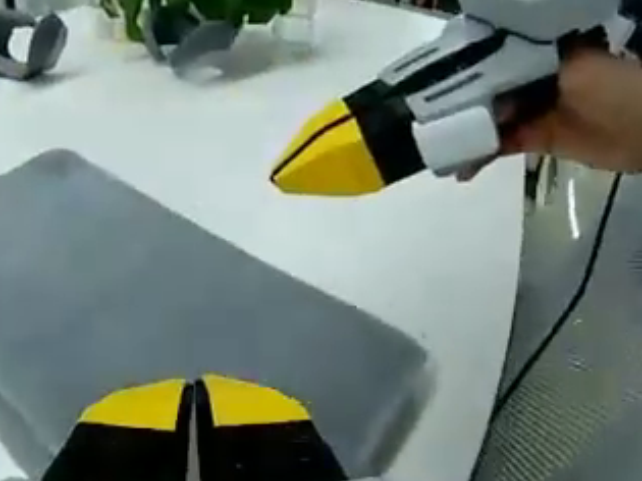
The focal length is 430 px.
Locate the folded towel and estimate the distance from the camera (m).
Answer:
[155, 308], 0.252 m

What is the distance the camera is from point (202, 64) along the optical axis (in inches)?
22.60

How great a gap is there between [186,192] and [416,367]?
0.233 m

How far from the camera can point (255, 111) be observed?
512mm

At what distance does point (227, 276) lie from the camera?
0.943 feet

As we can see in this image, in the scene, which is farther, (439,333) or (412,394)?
(439,333)

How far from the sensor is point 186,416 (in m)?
0.088

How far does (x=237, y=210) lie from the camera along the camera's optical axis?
13.64 inches

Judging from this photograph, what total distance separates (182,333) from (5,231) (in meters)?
0.171

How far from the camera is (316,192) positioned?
0.608 feet

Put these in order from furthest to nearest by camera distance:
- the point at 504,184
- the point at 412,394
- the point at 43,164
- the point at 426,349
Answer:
the point at 504,184 → the point at 43,164 → the point at 426,349 → the point at 412,394

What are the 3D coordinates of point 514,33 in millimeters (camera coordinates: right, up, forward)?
(90, 83, 159)

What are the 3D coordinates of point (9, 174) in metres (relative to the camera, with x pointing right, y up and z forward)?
(-0.284, 0.055, 0.320)

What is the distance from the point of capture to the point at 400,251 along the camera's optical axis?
0.344 m

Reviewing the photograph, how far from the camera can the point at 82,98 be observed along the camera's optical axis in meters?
0.475

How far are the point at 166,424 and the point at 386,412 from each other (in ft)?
0.571

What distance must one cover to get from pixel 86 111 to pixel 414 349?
0.447 meters

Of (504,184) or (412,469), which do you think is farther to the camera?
(504,184)
